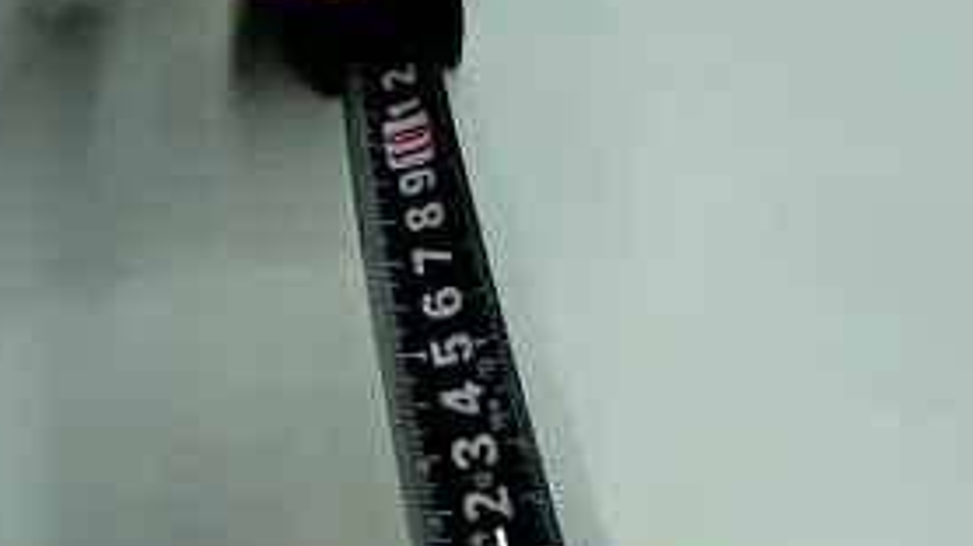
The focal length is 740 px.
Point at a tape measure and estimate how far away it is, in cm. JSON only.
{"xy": [488, 533], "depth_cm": 11.9}
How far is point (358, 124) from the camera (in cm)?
17.0
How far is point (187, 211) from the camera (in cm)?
17.1
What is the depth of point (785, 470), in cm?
13.2
